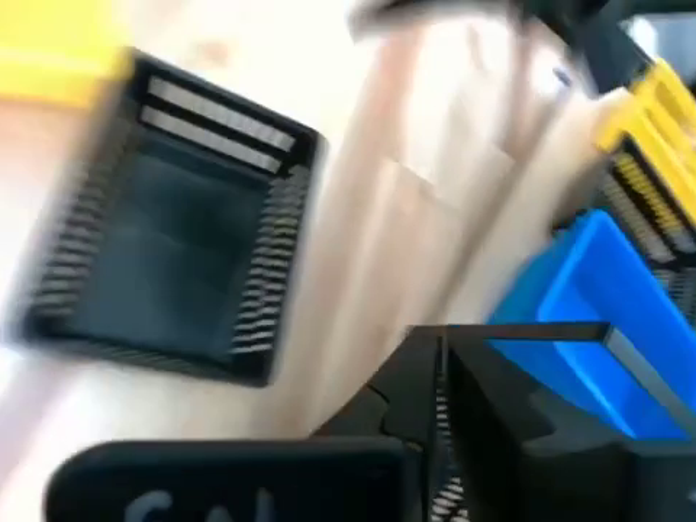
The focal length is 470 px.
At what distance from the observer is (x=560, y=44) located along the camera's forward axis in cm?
54.9

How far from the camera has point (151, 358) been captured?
26.4 centimetres

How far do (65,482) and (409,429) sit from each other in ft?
0.12

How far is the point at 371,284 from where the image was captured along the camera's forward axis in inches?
13.53

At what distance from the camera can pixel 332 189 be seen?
13.76 inches

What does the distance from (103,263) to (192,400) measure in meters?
0.09

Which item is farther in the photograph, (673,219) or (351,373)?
(673,219)

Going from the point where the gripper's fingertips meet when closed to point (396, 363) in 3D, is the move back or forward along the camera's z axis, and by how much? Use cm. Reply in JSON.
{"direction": "back", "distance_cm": 2.4}

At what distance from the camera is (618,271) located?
12.49 inches

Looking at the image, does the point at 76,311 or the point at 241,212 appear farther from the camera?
the point at 241,212

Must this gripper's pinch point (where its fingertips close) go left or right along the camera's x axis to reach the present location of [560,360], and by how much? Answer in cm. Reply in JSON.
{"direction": "right", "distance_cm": 10.3}

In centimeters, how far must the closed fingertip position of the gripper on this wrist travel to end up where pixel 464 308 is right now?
23.4

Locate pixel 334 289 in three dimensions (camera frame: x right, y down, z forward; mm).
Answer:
(-9, 20, 330)

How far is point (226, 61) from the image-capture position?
336 millimetres

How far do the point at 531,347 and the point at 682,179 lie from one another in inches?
10.42

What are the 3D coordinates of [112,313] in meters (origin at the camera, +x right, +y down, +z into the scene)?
(-0.126, 0.029, 0.265)

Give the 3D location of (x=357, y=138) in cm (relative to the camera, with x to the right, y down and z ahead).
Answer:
(0.8, -9.6, 37.1)

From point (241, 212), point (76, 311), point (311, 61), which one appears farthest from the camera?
point (311, 61)

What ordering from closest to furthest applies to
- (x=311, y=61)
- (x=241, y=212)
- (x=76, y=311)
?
(x=76, y=311) < (x=241, y=212) < (x=311, y=61)

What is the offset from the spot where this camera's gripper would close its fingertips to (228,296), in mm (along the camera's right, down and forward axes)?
(-93, 2, 187)

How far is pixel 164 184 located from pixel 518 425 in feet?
0.91

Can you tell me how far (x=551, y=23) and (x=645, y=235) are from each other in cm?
29.2

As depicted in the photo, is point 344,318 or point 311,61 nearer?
point 344,318

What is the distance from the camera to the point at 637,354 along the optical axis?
0.18m

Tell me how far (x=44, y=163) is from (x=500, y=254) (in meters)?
0.30

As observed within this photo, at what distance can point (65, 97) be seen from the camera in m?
0.27

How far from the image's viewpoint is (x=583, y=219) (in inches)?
12.21
